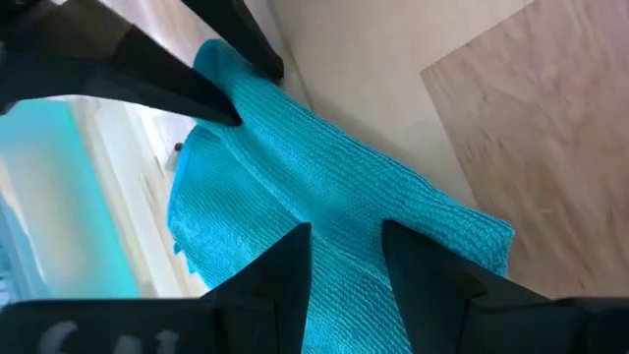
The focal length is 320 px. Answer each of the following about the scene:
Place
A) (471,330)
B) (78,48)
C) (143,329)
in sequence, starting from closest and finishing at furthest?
(143,329)
(471,330)
(78,48)

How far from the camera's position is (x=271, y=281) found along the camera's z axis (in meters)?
0.06

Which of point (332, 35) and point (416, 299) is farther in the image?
point (332, 35)

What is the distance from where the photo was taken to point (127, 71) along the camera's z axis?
10.8 cm

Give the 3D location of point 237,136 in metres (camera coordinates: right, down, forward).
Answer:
(-0.032, -0.018, 0.129)

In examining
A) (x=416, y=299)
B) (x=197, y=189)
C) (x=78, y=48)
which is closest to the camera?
(x=416, y=299)

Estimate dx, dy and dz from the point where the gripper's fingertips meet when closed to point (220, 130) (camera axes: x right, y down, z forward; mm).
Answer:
(-50, -40, 23)

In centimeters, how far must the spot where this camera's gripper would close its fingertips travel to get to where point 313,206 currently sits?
1.5

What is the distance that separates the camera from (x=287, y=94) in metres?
0.12

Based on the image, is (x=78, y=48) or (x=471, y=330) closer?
(x=471, y=330)

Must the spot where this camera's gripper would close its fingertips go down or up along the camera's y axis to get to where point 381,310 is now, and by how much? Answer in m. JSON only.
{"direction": "down", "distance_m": 0.023}

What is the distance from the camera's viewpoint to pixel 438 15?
8.3 cm

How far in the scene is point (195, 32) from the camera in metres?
0.15

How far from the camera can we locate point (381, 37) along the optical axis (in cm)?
9.5

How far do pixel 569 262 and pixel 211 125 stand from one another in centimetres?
13.0

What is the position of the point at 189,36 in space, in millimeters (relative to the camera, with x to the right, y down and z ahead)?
(-63, -71, 157)

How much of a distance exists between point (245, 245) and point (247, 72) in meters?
0.07

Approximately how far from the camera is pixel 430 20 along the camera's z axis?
0.279 ft

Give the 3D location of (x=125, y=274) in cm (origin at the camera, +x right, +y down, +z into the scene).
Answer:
(-16.9, 8.3, 27.8)

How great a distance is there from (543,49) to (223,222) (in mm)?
120

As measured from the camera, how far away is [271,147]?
0.12 metres

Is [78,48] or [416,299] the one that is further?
[78,48]

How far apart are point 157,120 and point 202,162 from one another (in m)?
0.07

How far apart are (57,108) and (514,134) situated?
359mm

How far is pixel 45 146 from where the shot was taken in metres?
0.29

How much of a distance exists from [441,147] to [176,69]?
0.326 ft

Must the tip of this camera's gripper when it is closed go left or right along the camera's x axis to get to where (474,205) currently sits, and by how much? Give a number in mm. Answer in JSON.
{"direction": "right", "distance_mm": 35}
